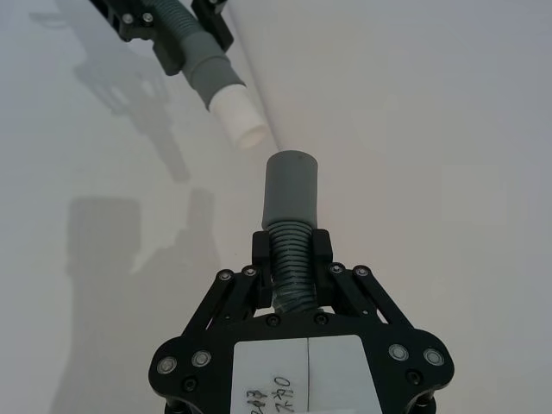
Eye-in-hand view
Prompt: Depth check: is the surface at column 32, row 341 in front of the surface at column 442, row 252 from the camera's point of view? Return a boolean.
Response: True

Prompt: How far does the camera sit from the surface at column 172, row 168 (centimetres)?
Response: The surface at column 172, row 168 sits about 32.3 centimetres away.

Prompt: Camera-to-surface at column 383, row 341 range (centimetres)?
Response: It's 10.7 centimetres away.

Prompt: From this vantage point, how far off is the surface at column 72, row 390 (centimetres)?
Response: Roughly 21.5 centimetres from the viewpoint.

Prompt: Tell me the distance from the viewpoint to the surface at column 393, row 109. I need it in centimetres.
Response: The depth is 43.0 centimetres.

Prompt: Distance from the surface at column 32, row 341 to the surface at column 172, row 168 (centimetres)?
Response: About 17.4 centimetres, straight-line.

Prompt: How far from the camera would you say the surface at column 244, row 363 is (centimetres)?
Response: Around 10.0 centimetres.

